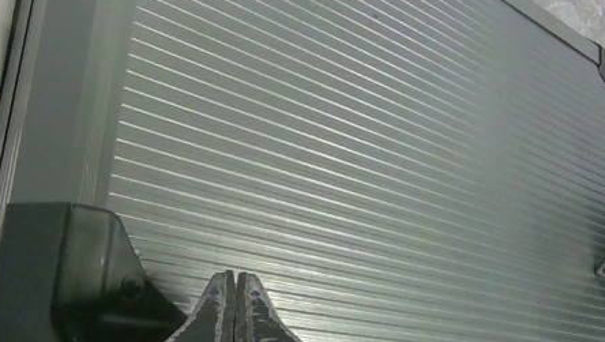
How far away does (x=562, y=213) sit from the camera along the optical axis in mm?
289

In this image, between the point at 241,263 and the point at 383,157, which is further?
the point at 383,157

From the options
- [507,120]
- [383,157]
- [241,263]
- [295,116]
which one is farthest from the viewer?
[507,120]

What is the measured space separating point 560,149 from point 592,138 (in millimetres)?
35

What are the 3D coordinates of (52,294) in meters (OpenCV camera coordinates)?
(-0.058, 0.029, 0.129)

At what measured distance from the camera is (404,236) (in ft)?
0.70

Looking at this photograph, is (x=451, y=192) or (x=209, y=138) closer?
(x=209, y=138)

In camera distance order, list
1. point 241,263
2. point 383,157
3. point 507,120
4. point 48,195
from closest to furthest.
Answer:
1. point 48,195
2. point 241,263
3. point 383,157
4. point 507,120

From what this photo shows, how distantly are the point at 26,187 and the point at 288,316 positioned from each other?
0.271ft

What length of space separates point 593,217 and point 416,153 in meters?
0.13

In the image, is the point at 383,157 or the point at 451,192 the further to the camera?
the point at 451,192

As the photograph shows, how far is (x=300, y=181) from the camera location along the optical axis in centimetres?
18.8

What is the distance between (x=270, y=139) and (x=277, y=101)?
1.3 cm

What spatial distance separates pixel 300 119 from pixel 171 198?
0.183ft

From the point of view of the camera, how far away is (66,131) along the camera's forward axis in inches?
5.65

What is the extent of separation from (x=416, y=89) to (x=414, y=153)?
26 mm

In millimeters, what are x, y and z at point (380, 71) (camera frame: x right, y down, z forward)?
(28, -36, 225)

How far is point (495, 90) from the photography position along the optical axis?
272 millimetres

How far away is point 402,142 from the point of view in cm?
22.5

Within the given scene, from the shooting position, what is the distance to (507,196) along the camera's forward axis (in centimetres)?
26.2

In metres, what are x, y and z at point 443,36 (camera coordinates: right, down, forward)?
(0.057, -0.055, 0.255)

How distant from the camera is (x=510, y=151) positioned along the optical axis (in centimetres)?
27.0

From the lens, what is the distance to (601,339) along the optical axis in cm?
28.8
